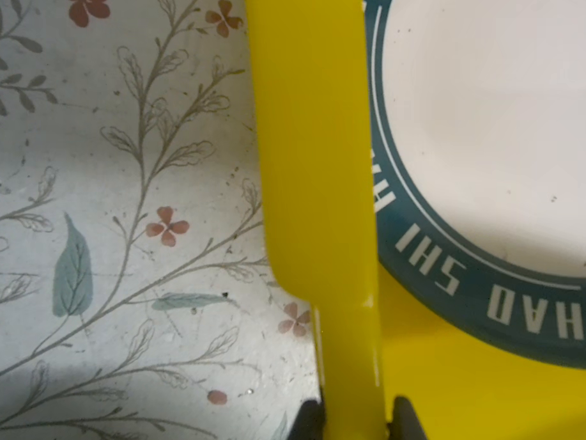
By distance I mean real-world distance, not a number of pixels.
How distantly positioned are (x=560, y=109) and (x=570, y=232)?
42mm

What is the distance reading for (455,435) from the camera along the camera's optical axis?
0.132 meters

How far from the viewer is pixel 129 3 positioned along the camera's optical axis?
15.5 cm

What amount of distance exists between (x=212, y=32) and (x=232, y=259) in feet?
0.267

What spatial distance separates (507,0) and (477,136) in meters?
0.046

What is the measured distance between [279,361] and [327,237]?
0.122 m

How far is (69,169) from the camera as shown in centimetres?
16.5

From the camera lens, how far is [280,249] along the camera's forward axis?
3.10 inches

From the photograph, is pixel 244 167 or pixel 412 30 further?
pixel 244 167

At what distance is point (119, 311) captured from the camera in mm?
177

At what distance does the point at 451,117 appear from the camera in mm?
150

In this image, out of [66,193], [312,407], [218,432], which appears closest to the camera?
[312,407]

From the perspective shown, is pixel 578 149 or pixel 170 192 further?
pixel 170 192

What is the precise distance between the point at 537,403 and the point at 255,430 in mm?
113

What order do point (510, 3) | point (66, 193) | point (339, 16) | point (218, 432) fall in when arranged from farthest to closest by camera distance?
point (218, 432) → point (66, 193) → point (510, 3) → point (339, 16)

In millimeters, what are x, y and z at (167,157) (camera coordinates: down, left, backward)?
(-23, 45, -167)

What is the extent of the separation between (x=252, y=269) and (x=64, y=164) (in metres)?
0.076

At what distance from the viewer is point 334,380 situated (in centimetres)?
8.5

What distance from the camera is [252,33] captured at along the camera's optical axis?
7.2cm

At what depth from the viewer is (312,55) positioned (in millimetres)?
71

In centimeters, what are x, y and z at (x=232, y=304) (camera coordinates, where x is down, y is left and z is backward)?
(3.0, 2.3, -18.2)

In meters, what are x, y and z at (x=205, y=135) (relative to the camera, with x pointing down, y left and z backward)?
(-0.031, 0.032, -0.167)
